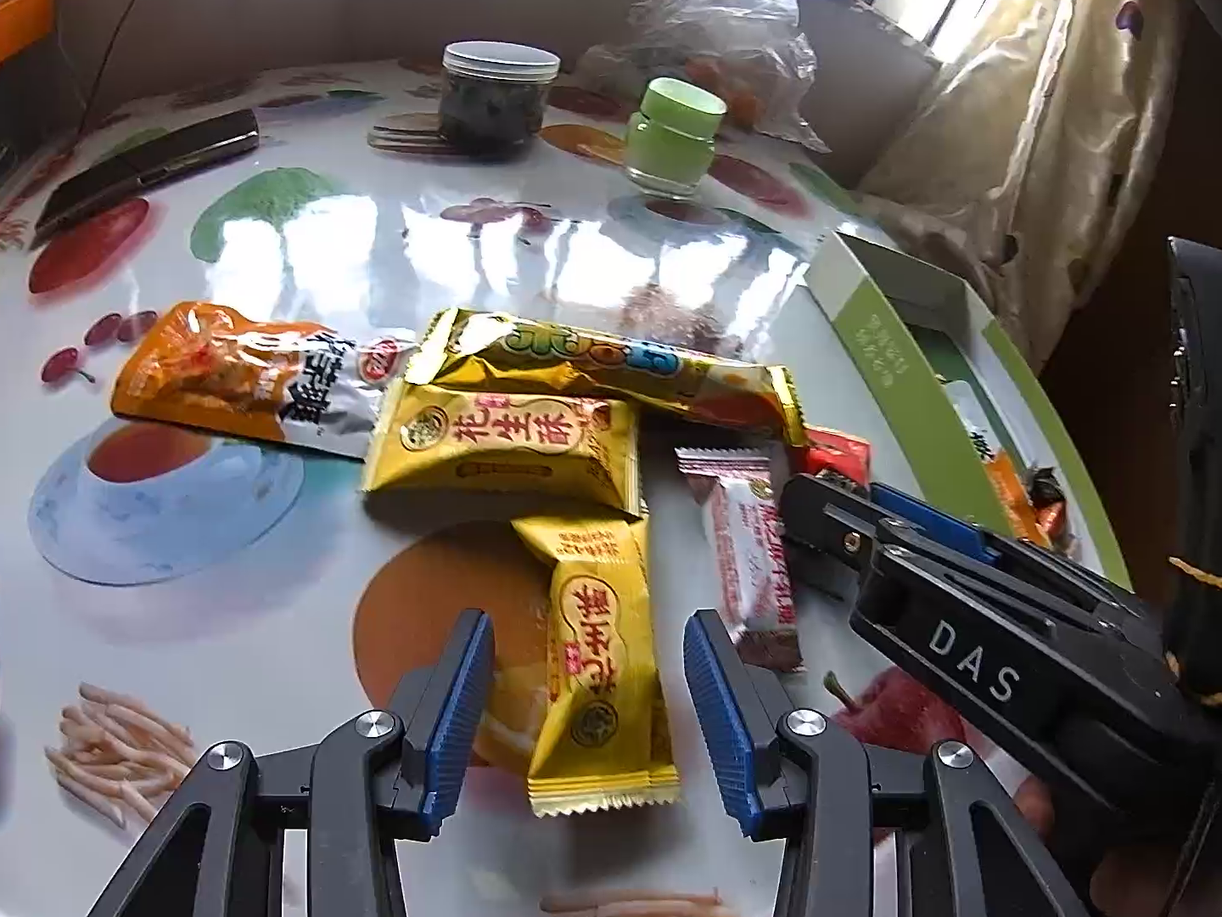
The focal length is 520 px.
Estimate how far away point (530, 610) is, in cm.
13.4
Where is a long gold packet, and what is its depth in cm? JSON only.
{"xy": [613, 366], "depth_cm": 15.3}
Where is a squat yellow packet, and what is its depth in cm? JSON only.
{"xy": [503, 452], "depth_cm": 13.3}
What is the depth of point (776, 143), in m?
0.415
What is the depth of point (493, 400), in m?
0.140
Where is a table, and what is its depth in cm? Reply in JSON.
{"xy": [266, 643], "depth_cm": 11.0}
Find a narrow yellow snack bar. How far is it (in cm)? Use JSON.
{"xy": [601, 667], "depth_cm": 11.2}
